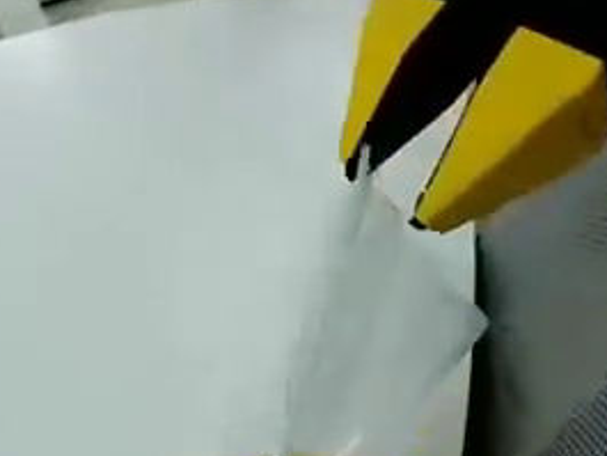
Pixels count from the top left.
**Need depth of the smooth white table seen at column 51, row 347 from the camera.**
32.1 cm.

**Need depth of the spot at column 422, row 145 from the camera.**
39.9 cm.

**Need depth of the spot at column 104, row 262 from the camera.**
37.0 cm.

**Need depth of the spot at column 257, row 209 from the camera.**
38.0 cm.

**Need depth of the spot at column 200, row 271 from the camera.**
34.8 cm.

